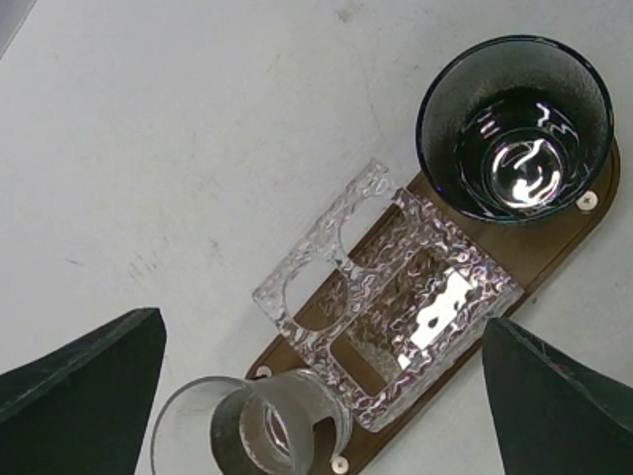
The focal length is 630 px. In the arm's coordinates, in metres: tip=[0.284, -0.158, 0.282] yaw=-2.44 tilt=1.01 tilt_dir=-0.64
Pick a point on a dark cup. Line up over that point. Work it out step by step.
Dark cup: pixel (514, 118)
Where the gripper would land: (450, 319)
Gap right in the image: about 0.029 m
Gap up in the image: about 0.102 m
Image right, in the arm's axes = (cos(yaw), sin(yaw)) = (cos(-2.44), sin(-2.44)) = (-0.764, -0.645)
Image up, in the arm's axes = (-sin(yaw), cos(yaw)) = (0.645, -0.764)
Move = gap right * image right + gap up * image up = 0.029 * (-0.764, -0.645) + 0.102 * (0.645, -0.764) = (0.044, -0.097) m
Goal = tip + move = (0.284, -0.158) + (0.044, -0.097) = (0.328, -0.255) m
Length of the move = sqrt(0.044^2 + (-0.097)^2) = 0.107 m
Already lined up (within 0.02 m)? 0.107 >= 0.02, so no
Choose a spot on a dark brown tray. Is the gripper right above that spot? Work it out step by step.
Dark brown tray: pixel (529, 250)
Where the gripper would land: (450, 319)
Gap right in the image: about 0.031 m
Gap up in the image: about 0.040 m
Image right, in the arm's axes = (cos(yaw), sin(yaw)) = (cos(-2.44), sin(-2.44)) = (-0.764, -0.645)
Image up, in the arm's axes = (-sin(yaw), cos(yaw)) = (0.645, -0.764)
Move = gap right * image right + gap up * image up = 0.031 * (-0.764, -0.645) + 0.040 * (0.645, -0.764) = (0.002, -0.051) m
Goal = tip + move = (0.284, -0.158) + (0.002, -0.051) = (0.286, -0.209) m
Length of the move = sqrt(0.002^2 + (-0.051)^2) = 0.051 m
Lined up (within 0.02 m)? 0.051 >= 0.02, so no
